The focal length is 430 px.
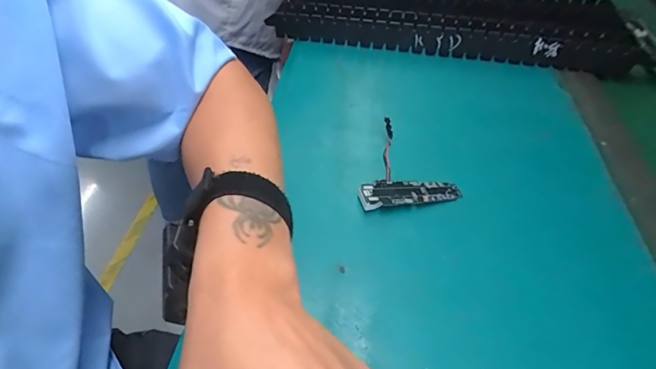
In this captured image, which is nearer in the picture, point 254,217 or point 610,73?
point 254,217

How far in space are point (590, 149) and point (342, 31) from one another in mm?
281

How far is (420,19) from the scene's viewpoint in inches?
19.96

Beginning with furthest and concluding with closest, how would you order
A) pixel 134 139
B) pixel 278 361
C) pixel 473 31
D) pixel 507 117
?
pixel 473 31, pixel 507 117, pixel 134 139, pixel 278 361

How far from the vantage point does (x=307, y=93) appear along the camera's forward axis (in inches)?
18.62

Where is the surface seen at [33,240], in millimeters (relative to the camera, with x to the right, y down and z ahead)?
(-187, 36, 253)

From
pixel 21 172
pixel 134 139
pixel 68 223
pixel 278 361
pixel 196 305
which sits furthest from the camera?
pixel 134 139

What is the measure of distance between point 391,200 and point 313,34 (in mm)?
279

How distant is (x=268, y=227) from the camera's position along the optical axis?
0.777 feet

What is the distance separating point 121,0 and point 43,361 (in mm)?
253

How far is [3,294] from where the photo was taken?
0.815ft

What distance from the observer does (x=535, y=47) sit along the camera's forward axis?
1.611 feet

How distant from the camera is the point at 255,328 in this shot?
181 millimetres

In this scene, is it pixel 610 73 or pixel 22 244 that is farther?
pixel 610 73

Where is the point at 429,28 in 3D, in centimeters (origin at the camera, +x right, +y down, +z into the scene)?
(11.1, -17.5, 49.4)

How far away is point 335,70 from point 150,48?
247 mm

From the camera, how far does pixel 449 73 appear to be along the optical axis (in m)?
0.504

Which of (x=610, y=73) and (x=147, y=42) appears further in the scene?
(x=610, y=73)

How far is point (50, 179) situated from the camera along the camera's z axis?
250 millimetres

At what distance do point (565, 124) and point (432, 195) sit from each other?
0.169 metres

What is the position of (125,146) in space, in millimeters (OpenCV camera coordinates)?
(-152, -28, 305)

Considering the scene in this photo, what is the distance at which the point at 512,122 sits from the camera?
440 mm

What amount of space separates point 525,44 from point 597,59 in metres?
0.073
